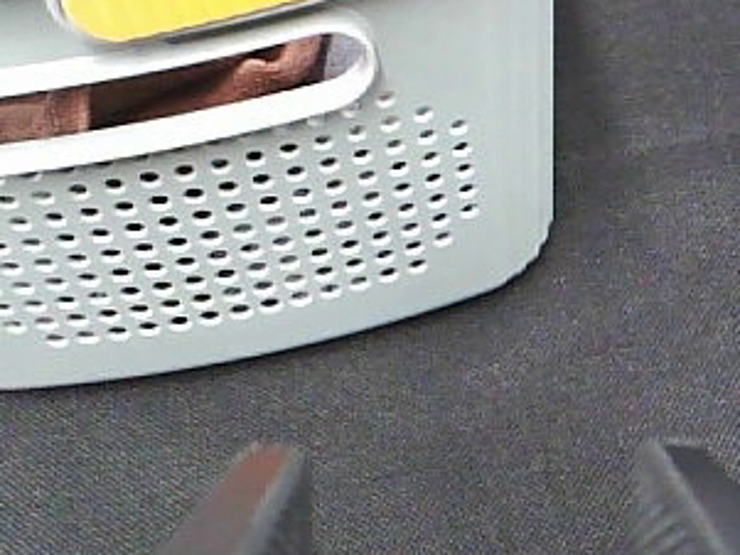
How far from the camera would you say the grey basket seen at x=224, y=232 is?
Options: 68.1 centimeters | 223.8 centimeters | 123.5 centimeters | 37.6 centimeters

37.6 centimeters

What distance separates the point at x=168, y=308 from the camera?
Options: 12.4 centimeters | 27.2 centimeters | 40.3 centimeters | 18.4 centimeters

40.3 centimeters

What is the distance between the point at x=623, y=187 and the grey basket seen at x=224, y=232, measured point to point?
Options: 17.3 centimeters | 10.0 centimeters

17.3 centimeters

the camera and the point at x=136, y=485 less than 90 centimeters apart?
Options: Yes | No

Yes

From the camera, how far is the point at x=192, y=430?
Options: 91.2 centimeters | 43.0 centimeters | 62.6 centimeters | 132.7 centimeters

43.0 centimeters

